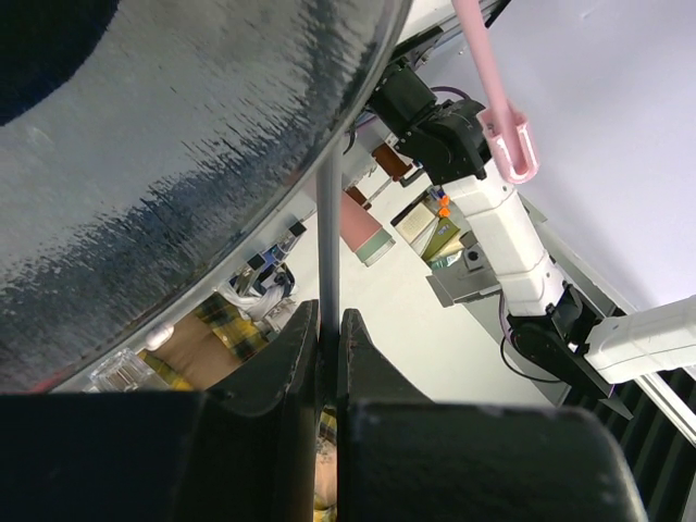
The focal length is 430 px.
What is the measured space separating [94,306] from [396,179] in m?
0.837

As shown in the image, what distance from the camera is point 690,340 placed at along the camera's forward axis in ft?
1.338

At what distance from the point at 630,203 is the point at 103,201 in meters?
0.837

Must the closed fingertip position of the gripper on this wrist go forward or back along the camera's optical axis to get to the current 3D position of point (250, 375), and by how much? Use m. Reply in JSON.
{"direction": "back", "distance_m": 0.064}

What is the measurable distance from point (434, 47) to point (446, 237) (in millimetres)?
2514

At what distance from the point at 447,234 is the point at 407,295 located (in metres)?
0.603

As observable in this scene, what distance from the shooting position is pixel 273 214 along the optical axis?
80 mm

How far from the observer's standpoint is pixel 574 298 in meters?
0.518

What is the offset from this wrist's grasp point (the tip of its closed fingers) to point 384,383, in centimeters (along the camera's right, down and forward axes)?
(1.2, 0.5, -6.8)

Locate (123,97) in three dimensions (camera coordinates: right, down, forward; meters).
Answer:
(-0.039, -0.029, 0.074)

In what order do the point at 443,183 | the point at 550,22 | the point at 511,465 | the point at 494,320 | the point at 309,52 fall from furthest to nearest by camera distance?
the point at 494,320 > the point at 550,22 > the point at 443,183 > the point at 309,52 > the point at 511,465

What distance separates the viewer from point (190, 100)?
7.3 cm

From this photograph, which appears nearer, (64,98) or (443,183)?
(64,98)

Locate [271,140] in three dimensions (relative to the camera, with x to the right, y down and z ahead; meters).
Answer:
(-0.013, -0.021, 0.073)

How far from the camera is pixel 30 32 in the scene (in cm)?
7.1

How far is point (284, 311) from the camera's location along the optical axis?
1168 millimetres

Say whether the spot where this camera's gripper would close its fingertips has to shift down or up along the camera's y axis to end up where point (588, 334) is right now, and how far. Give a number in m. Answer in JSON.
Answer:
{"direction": "down", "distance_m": 0.066}

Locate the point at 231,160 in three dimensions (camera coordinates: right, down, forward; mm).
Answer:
(-20, -19, 76)

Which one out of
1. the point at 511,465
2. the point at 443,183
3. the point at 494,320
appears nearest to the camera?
the point at 511,465

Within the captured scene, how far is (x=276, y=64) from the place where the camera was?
0.210ft

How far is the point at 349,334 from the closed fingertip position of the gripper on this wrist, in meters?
0.039

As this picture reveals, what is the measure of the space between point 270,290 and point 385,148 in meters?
0.455

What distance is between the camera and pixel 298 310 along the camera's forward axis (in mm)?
135

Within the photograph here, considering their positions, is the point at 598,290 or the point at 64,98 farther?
the point at 598,290

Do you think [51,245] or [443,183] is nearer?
[51,245]

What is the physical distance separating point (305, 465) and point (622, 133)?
0.752 m

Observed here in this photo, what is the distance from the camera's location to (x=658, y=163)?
0.651 metres
